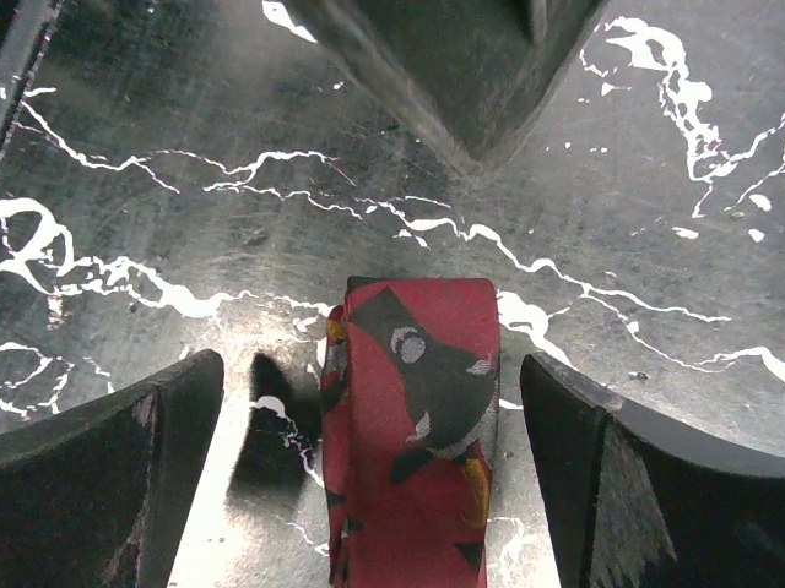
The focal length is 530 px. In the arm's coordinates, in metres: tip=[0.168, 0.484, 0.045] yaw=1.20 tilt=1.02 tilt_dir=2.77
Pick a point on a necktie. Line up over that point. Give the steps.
Necktie: pixel (409, 380)
Where the gripper would land: (369, 362)
Error right in the picture ≈ 0.010 m
Error up in the picture ≈ -0.005 m
Picture right, in the arm's axes = (cos(yaw), sin(yaw)) = (cos(1.20), sin(1.20)) = (0.362, 0.932)
Picture up, in the arm's axes = (-sin(yaw), cos(yaw)) = (-0.932, 0.362)
Move = error right × picture right + error up × picture up = 0.010 × (0.362, 0.932) + (-0.005) × (-0.932, 0.362) = (0.008, 0.008) m
Target = tip + move = (0.168, 0.484) + (0.008, 0.008) = (0.176, 0.492) m
Distance to move = √(0.008² + 0.008²) = 0.011 m
Lined up before the move (within 0.02 m)? 0.011 < 0.02, so yes
